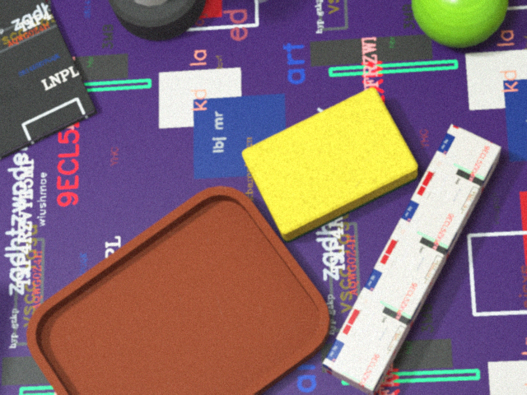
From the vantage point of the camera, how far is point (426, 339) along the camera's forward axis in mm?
945

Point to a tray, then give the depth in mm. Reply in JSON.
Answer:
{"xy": [184, 309], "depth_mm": 967}

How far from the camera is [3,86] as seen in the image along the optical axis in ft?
3.37

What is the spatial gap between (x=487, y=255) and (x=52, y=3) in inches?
15.96

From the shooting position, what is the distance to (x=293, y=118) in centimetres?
100.4

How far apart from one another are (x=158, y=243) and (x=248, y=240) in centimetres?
6.9

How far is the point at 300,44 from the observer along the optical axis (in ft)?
3.35

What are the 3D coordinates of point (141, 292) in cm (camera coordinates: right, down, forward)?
(-9.2, 7.2, 97.5)

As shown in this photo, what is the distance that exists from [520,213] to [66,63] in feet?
1.22

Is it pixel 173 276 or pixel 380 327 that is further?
pixel 173 276

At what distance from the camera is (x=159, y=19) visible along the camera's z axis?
1001 millimetres

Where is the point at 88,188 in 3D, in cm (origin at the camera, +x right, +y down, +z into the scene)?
(-13.6, -0.7, 100.6)

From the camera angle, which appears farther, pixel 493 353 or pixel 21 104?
pixel 21 104

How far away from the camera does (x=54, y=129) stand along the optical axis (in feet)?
3.34

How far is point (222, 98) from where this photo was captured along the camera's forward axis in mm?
1014

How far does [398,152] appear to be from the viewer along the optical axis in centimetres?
95.4

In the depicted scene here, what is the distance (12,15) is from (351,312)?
372 mm
